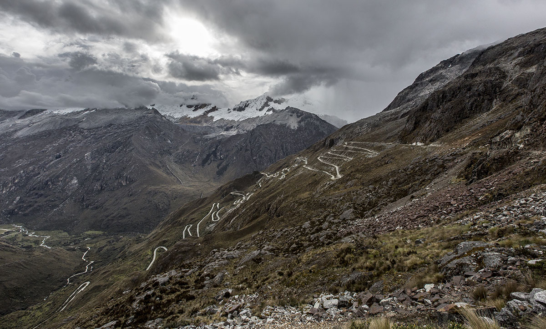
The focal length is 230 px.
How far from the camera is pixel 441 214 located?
2341cm

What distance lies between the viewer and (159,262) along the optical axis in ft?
218

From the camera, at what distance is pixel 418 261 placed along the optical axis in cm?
1531

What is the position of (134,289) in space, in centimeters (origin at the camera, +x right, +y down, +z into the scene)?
(-2526, 2280, 4253)

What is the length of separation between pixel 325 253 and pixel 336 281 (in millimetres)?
7223

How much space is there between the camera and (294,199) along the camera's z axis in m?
71.2

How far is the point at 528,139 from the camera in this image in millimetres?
28578

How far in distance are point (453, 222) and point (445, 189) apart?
41.5 feet

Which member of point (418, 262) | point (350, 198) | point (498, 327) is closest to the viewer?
point (498, 327)

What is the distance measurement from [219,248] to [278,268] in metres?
38.0

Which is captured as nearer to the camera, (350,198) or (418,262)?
(418,262)

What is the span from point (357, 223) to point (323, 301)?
856 inches

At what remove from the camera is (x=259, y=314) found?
17.7 m

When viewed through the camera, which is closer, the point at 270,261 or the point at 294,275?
the point at 294,275

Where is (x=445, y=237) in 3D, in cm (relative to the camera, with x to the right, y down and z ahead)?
(1280, 540, 1723)

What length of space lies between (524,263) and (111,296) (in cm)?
7944

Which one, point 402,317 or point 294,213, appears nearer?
point 402,317

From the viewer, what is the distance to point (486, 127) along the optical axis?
57219 millimetres

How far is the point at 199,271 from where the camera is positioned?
122 ft

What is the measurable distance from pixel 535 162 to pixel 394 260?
18301 millimetres

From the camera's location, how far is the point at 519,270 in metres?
9.41

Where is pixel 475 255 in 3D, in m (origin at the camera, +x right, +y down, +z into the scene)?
(10.63, 4.76, 12.23)

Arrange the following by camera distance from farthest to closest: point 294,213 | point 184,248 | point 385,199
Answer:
1. point 184,248
2. point 294,213
3. point 385,199
